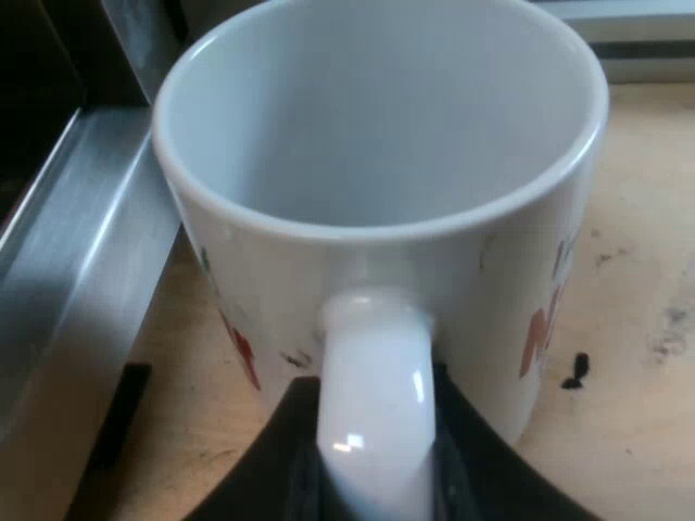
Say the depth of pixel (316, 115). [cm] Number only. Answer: 16.0
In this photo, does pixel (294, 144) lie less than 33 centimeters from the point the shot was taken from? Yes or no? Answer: yes
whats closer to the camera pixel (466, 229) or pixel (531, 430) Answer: pixel (466, 229)
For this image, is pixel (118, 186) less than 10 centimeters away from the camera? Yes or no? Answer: no
